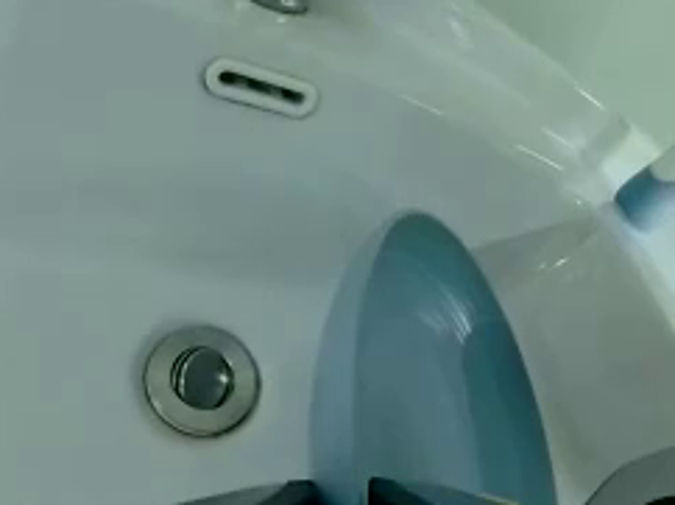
What's the grasp width for the drain at 202,383 (cm)? Answer in JSON.

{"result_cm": 6.0}

Where along the depth axis is the drain at 202,383, counting from the camera (cm)? Answer in JSON.

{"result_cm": 21.8}

